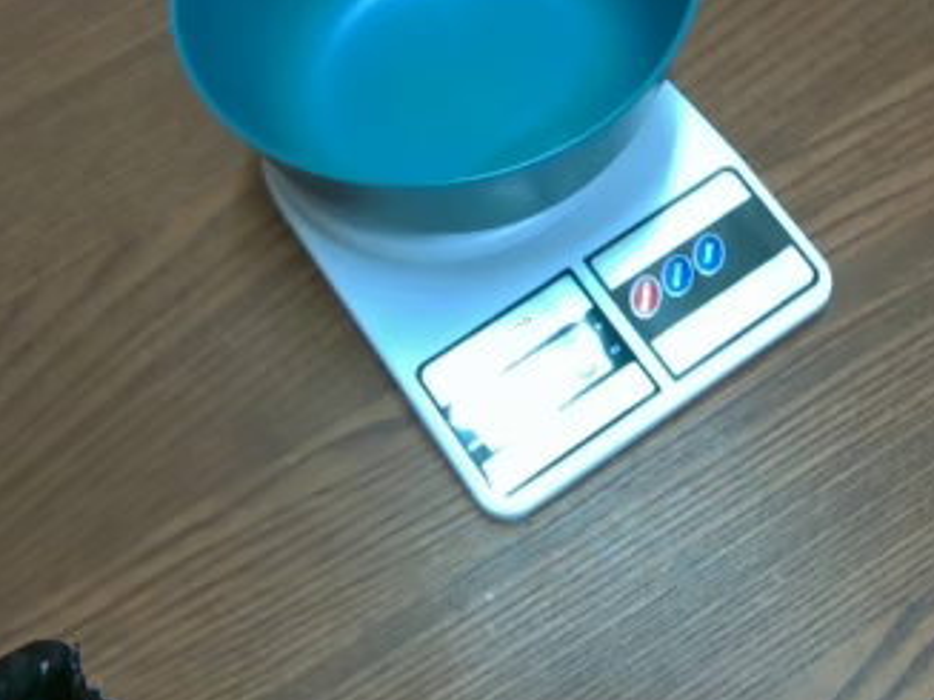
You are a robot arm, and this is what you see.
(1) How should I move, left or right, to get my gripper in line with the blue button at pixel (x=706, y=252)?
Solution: Right for the blue button at pixel (x=706, y=252).
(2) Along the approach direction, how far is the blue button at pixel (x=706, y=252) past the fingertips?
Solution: I'd say 25.1 centimetres.
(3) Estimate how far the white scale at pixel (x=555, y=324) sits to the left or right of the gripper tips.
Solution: Probably 0.5 centimetres to the right.
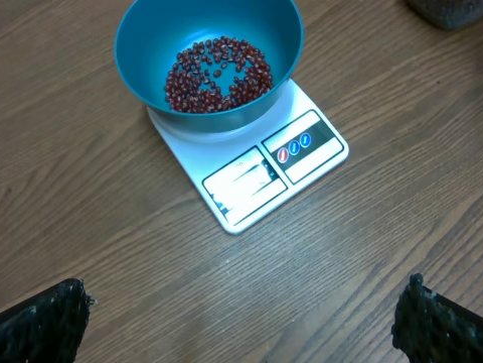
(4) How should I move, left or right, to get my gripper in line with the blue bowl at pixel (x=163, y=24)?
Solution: Left for the blue bowl.
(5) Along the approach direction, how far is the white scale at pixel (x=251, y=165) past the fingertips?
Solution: I'd say 23.1 centimetres.
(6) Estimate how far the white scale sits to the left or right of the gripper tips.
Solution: Probably 0.5 centimetres to the right.
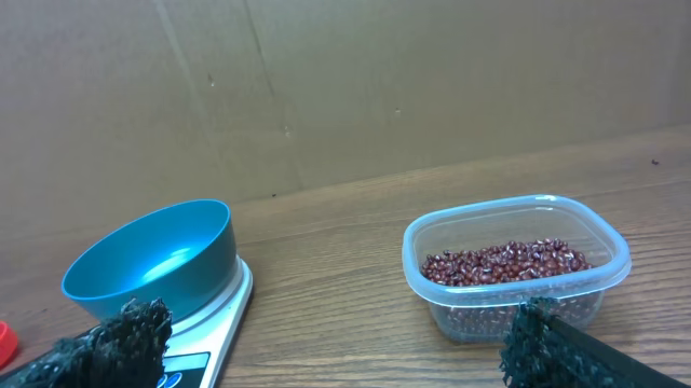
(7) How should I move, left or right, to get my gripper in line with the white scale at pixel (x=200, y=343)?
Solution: Left for the white scale.
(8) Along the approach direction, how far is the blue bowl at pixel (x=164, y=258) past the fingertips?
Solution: I'd say 28.6 centimetres.
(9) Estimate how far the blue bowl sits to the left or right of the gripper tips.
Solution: Probably 22.2 centimetres to the left.
